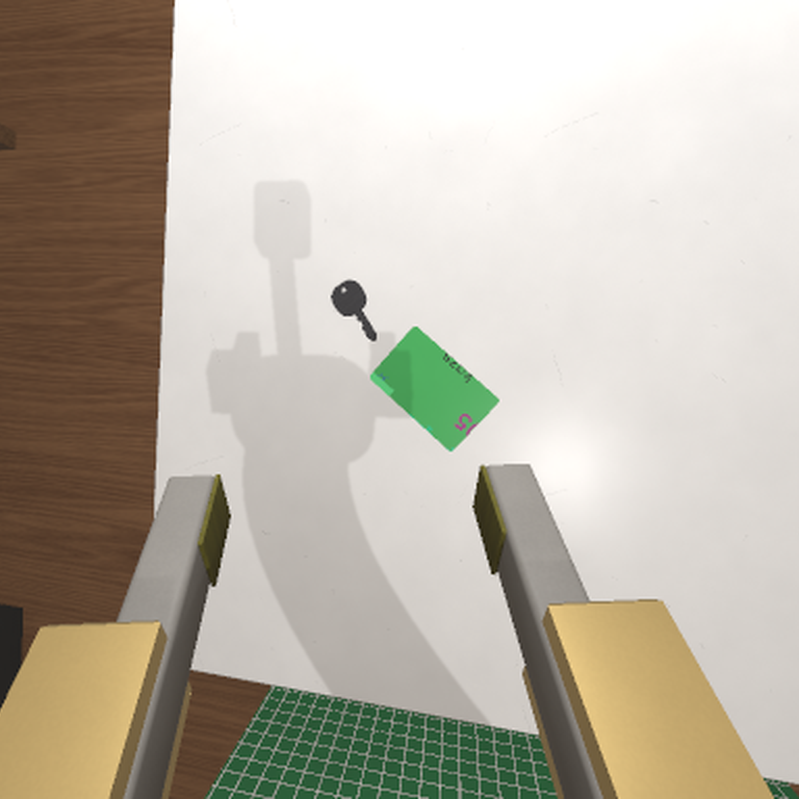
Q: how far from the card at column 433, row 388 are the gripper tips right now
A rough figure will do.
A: 245 mm
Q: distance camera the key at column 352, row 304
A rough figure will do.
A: 388 mm
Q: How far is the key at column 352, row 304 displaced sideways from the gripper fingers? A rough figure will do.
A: right 6 mm
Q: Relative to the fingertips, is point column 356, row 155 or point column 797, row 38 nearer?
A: point column 356, row 155
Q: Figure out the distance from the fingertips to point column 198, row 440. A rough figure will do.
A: 306 mm
